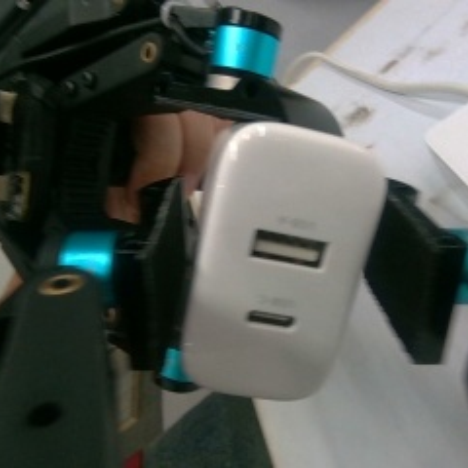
Question: Do you know how wide the charger is in mm? Answer in a sentence.
Answer: The charger measures 34 millimetres across.

Question: What is the maximum extent of the charger in mm? Answer in a sentence.
Answer: The longest visible dimension of the charger is 57 millimetres.

